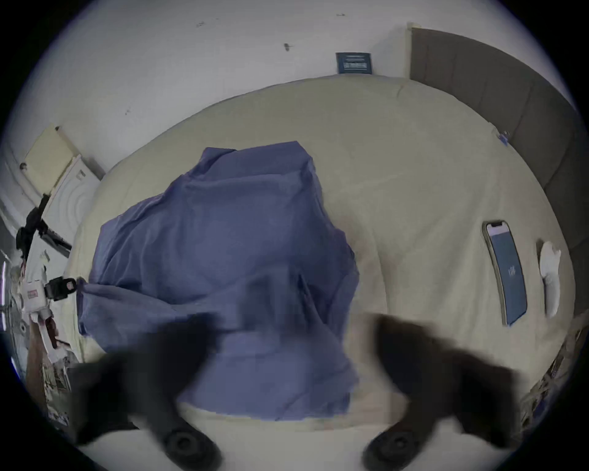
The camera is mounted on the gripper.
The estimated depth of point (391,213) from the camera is 7 inches.
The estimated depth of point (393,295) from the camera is 6 inches.
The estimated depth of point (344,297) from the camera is 6 inches.
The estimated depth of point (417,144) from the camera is 9 inches.
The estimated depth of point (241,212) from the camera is 8 inches.
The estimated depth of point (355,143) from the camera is 10 inches.
